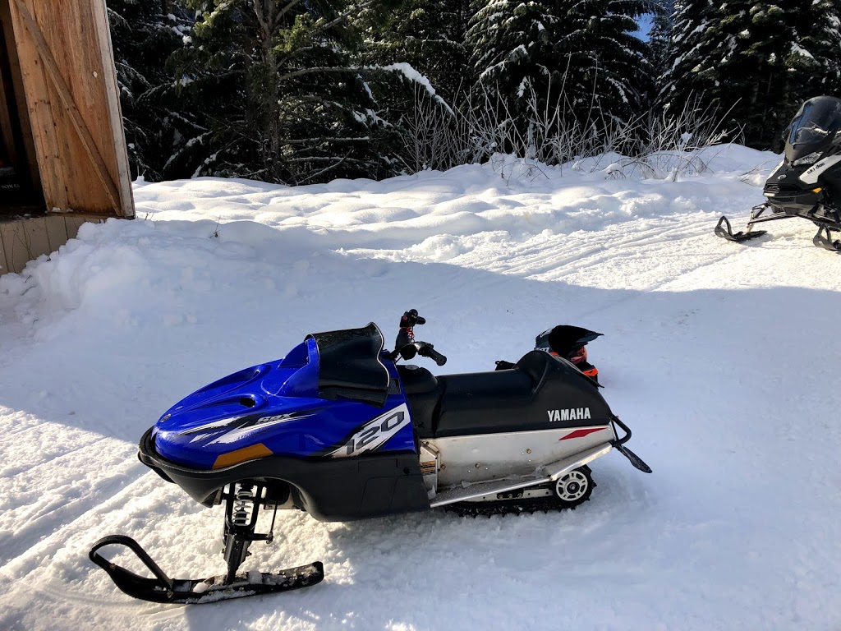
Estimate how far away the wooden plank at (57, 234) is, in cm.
508.6
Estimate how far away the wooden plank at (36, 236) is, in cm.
495.3
